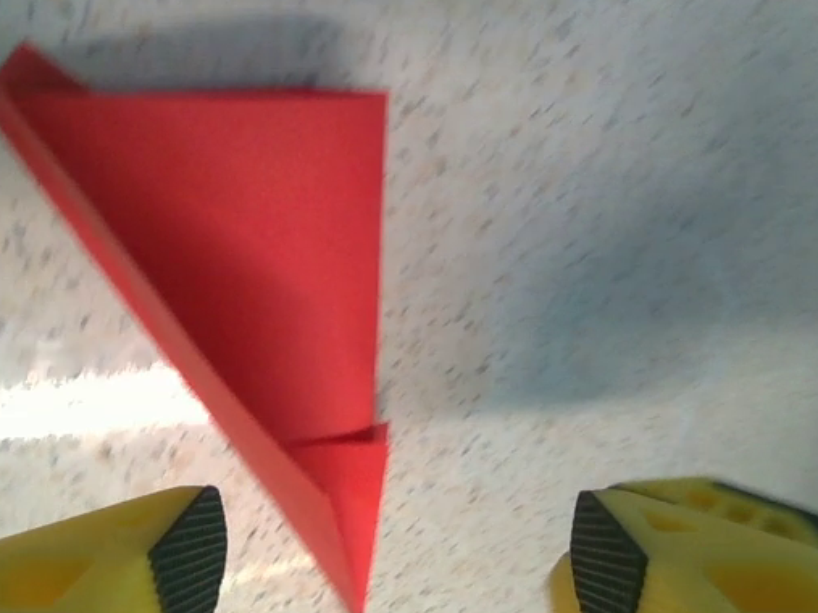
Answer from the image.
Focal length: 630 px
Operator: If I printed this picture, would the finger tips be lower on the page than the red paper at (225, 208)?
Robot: yep
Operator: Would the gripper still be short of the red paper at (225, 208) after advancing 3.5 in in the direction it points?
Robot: nope
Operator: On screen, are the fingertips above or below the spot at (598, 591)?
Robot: above
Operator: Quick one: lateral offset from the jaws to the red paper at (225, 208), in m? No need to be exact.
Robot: 0.04 m to the left
